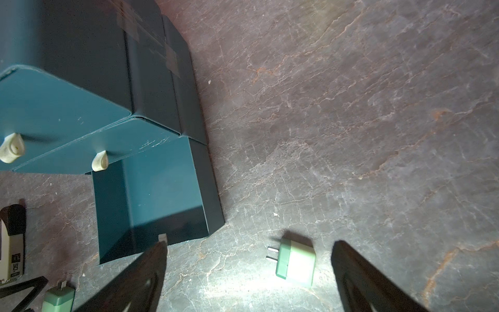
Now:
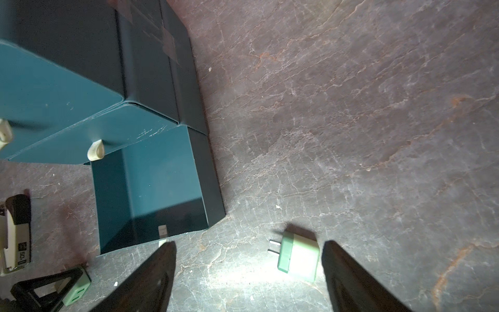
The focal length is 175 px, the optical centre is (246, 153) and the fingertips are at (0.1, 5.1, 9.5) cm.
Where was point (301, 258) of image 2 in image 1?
[299, 264]
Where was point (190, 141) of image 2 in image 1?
[191, 151]
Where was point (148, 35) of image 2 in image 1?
[152, 52]
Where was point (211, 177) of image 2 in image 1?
[211, 185]
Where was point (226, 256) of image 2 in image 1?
[225, 264]
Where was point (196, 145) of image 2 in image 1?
[196, 155]
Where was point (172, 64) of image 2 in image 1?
[174, 78]
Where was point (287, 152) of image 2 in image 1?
[283, 161]
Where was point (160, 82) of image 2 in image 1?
[164, 96]
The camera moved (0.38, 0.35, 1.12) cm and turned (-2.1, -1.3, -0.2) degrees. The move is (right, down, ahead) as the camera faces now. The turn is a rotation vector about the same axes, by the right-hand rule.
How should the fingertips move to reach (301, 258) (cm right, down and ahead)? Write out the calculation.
In image 1: (299, 264)
Lens distortion: small
Without the rotation = (299, 264) rotated by (2.1, 1.3, 0.2) degrees = (302, 256)
Disparity in y = 256 - 258 = -2 px, too small to triangulate
Estimated depth ≈ 21.4 cm
Right of the camera ≈ 6.8 cm
Down from the camera ≈ 12.0 cm
From the fingertips = (right, down, depth) - fingertips = (6.8, 12.0, 21.4) - (0.1, 5.1, 9.5) = (6.7, 6.9, 11.9) cm
Between the fingers? no
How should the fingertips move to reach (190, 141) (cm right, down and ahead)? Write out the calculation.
In image 1: (191, 151)
Lens distortion: small
Without the rotation = (191, 151) rotated by (2.1, 1.3, 0.2) degrees = (195, 144)
Disparity in x = 195 - 190 = 5 px, too small to triangulate
Estimated depth ≈ 23.3 cm
Right of the camera = (x - centre x) × depth / focal length = (190 - 246) × 23.3 / 175 = -7.5 cm
Down from the camera = (y - centre y) × depth / focal length = (141 - 153) × 23.3 / 175 = -1.6 cm
From the fingertips = (right, down, depth) - fingertips = (-7.5, -1.6, 23.3) - (0.1, 5.1, 9.5) = (-7.6, -6.7, 13.8) cm
Between the fingers? no
